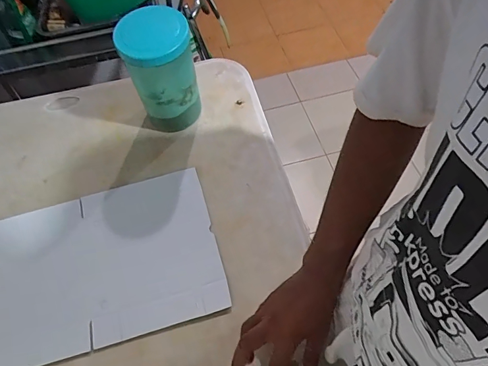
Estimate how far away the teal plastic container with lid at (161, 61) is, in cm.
62.4
